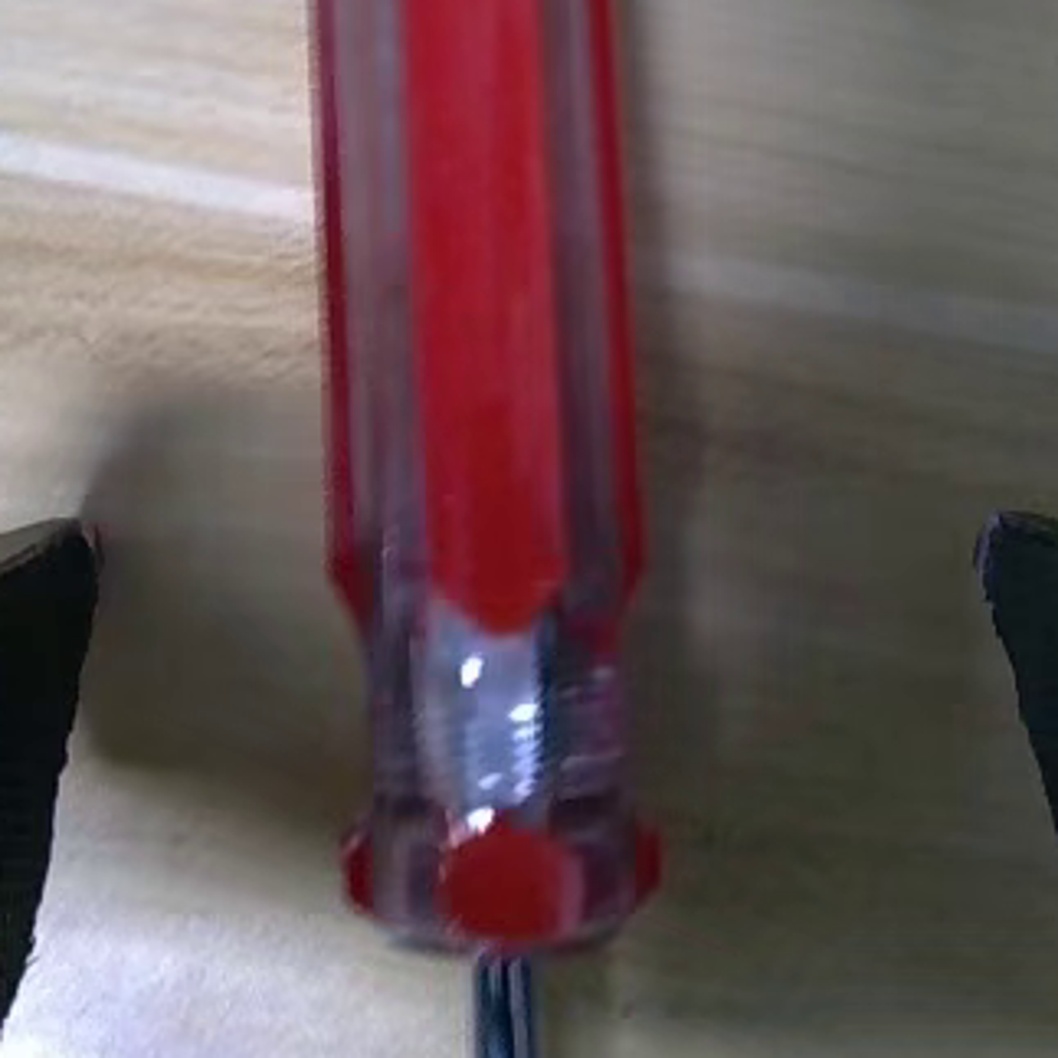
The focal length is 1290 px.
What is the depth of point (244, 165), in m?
0.111
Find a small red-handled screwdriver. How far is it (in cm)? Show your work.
Position in the image: (479, 378)
Opposite edges: (329, 500), (637, 485)
Span in pixels = √((637 - 329)² + (500 - 485)²) = 308 px
Real span ≈ 2.3 cm
Depth = focal length · real span / span in pixels = 1290 · 2.3 / 308 = 9.6 cm
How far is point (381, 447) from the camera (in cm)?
9.5
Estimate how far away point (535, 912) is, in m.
0.088
